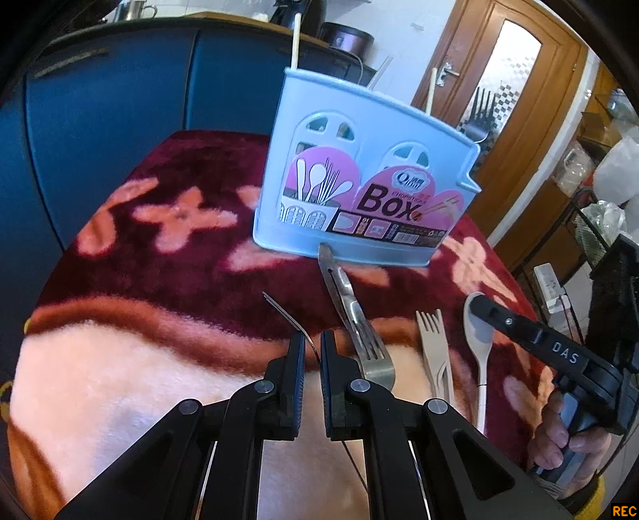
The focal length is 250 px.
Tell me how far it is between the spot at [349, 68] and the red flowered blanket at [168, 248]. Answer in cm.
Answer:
About 122.3 cm apart.
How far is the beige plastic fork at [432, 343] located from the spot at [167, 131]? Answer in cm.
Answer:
About 63.4 cm apart.
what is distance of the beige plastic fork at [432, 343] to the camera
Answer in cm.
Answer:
Its depth is about 16.3 cm.
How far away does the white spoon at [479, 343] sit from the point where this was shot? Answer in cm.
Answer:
I'd say 16.2 cm.
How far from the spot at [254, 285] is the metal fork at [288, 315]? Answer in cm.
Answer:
approx 3.2 cm
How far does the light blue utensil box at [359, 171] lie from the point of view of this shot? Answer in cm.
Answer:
Roughly 15.4 cm from the viewpoint.
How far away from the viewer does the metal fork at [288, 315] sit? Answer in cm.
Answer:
Roughly 15.7 cm.
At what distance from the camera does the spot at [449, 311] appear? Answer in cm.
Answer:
Around 20.3 cm.
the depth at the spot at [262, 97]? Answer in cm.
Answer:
The depth is 61.7 cm.
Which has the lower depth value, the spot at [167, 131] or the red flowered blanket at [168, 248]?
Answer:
The closer one is the red flowered blanket at [168, 248].
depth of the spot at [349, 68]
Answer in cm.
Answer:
It's about 86.6 cm away.
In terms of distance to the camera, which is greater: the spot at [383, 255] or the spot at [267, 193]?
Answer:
Probably the spot at [383, 255].
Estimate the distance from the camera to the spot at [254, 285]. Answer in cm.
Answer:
I'd say 16.7 cm.
